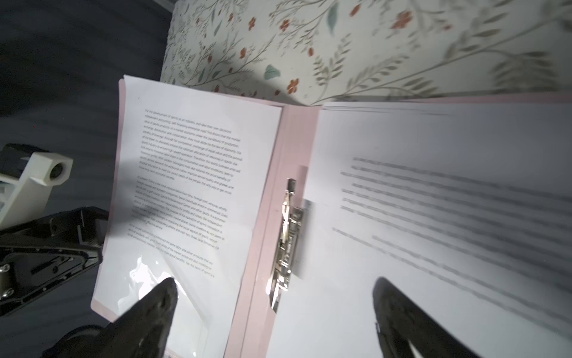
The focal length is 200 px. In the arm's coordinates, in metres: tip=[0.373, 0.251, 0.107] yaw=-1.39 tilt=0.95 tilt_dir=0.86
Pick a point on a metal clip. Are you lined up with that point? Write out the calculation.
Metal clip: at (293, 214)
Where the gripper would land, going straight down: (348, 260)
Offset right in the image: about -0.054 m
Offset up in the image: about 0.036 m
Image right, in the arm's axes = (cos(yaw), sin(yaw)) = (cos(-1.39), sin(-1.39)) = (0.180, -0.984)
Image up, in the arm's axes = (-sin(yaw), cos(yaw)) = (0.984, 0.180)
Move = offset right * image right + offset up * image up = -0.054 * (0.180, -0.984) + 0.036 * (0.984, 0.180) = (0.026, 0.060) m
New position = tip + move = (0.373, 0.251) + (0.026, 0.060) = (0.399, 0.311) m
Length of the move = sqrt(0.026^2 + 0.060^2) = 0.065 m
Lined up (within 0.02 m)? 0.065 >= 0.02, so no
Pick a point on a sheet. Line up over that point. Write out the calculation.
Sheet: at (197, 139)
Where the gripper would land, going straight down: (348, 260)
Offset right in the image: about -0.159 m
Offset up in the image: about 0.123 m
Image right, in the arm's axes = (cos(yaw), sin(yaw)) = (cos(-1.39), sin(-1.39)) = (0.180, -0.984)
Image up, in the arm's axes = (-sin(yaw), cos(yaw)) = (0.984, 0.180)
Move = offset right * image right + offset up * image up = -0.159 * (0.180, -0.984) + 0.123 * (0.984, 0.180) = (0.092, 0.179) m
New position = tip + move = (0.373, 0.251) + (0.092, 0.179) = (0.465, 0.430) m
Length of the move = sqrt(0.092^2 + 0.179^2) = 0.201 m
Lined up before moving (within 0.02 m)? 0.201 >= 0.02, so no
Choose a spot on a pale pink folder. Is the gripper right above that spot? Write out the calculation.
Pale pink folder: at (253, 321)
Where the gripper would land, going straight down: (348, 260)
Offset right in the image: about -0.117 m
Offset up in the image: about -0.072 m
Image right, in the arm's axes = (cos(yaw), sin(yaw)) = (cos(-1.39), sin(-1.39)) = (0.180, -0.984)
Image up, in the arm's axes = (-sin(yaw), cos(yaw)) = (0.984, 0.180)
Move = offset right * image right + offset up * image up = -0.117 * (0.180, -0.984) + (-0.072) * (0.984, 0.180) = (-0.092, 0.102) m
New position = tip + move = (0.373, 0.251) + (-0.092, 0.102) = (0.281, 0.353) m
Length of the move = sqrt((-0.092)^2 + 0.102^2) = 0.137 m
Lined up (within 0.02 m)? 0.137 >= 0.02, so no
